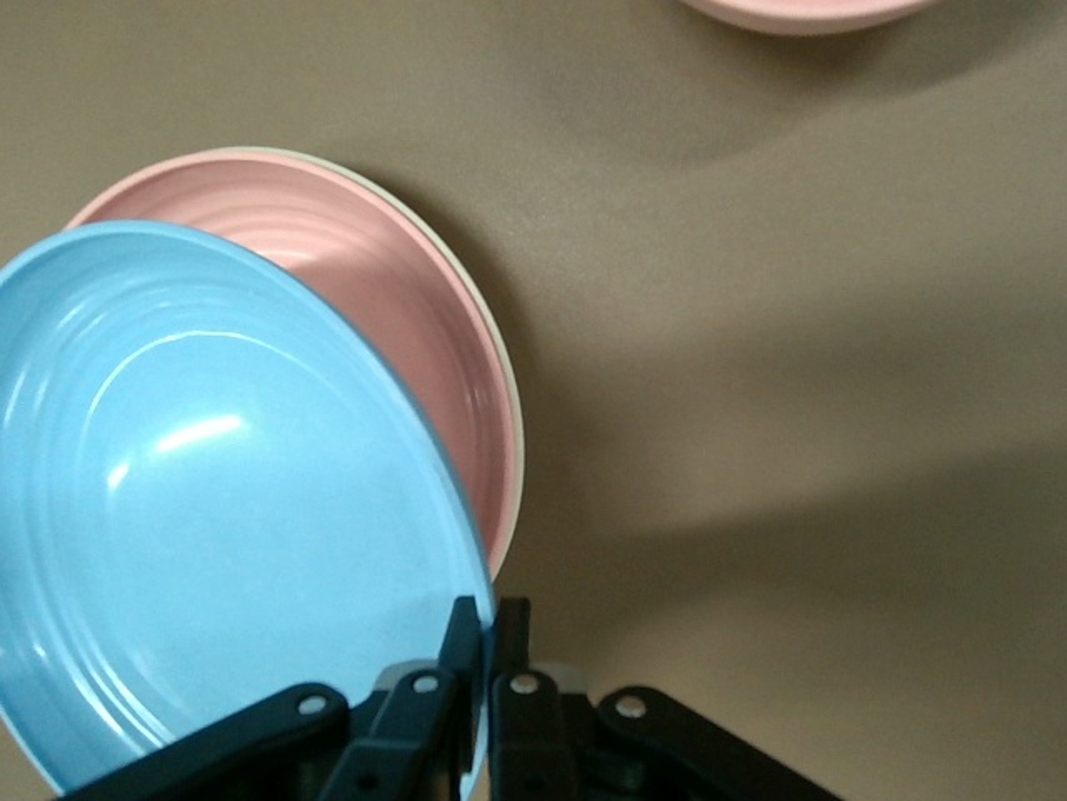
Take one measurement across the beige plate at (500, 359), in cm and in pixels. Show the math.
True span ≈ 15.7 cm
Edge pixels: (167, 160), (524, 453)
Span in pixels = √((524 − 167)² + (453 − 160)²) = 462 px
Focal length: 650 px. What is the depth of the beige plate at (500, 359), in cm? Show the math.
Distance from the camera = focal length × true span ÷ span in pixels = 650 × 15.7 ÷ 462 = 22.1 cm
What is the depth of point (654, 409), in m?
0.225
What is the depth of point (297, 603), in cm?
17.4
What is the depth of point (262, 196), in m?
0.222
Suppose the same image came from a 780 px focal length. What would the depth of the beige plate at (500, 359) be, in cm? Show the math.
Distance from the camera = focal length × true span ÷ span in pixels = 780 × 15.7 ÷ 462 = 26.5 cm
